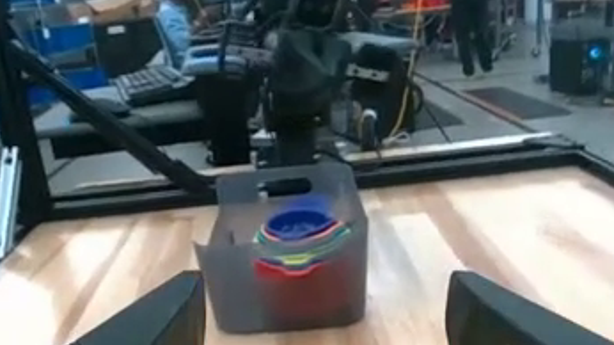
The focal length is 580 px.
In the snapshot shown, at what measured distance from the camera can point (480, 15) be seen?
188.37 inches

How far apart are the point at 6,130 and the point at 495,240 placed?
602mm

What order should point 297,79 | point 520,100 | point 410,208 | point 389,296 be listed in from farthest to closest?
point 520,100 > point 410,208 > point 297,79 > point 389,296

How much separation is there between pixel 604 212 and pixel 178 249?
467mm

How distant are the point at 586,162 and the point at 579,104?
13.210 ft

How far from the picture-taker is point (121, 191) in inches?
32.26

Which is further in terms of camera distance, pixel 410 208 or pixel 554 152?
pixel 554 152

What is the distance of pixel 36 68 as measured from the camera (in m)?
0.707

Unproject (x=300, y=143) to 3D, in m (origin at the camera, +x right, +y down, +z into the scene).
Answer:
(-0.009, -0.037, 0.743)

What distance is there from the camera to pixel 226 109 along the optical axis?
1.117 meters

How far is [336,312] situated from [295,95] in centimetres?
22.3

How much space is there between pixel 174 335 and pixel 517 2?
5.088 meters

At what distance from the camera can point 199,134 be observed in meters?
1.114

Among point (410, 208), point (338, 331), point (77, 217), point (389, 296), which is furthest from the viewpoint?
point (77, 217)

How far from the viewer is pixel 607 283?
48.9 cm

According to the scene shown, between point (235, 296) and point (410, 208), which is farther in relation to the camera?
point (410, 208)

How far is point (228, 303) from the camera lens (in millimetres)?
458

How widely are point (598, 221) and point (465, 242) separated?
144 mm

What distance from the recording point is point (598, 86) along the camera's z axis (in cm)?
457.3

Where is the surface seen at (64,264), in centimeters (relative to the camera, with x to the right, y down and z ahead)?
(-27.4, 10.3, 63.1)

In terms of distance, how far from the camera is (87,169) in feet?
3.356

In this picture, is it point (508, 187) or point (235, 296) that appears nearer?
point (235, 296)

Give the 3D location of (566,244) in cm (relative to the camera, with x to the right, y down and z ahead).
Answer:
(25.0, 7.0, 56.6)
